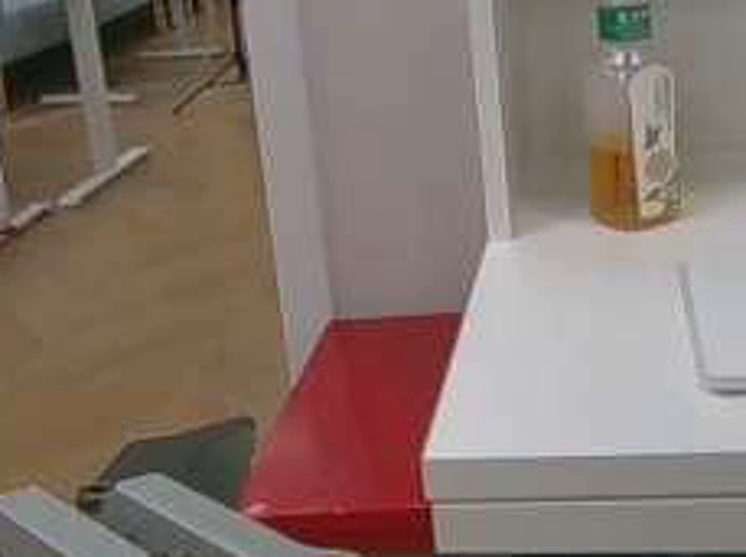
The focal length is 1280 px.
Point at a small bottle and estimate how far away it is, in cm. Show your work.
Location: (633, 161)
Opposite edges: (589, 98), (673, 94)
Apparent size = sqrt((673 - 589)^2 + (98 - 94)^2) = 84 px
Actual size: about 6.3 cm
Distance = focal length * actual size / apparent size = 1280 * 6.3 / 84 = 96.0 cm
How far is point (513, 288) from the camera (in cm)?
87.2
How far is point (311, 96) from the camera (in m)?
1.20
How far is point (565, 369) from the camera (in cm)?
74.2
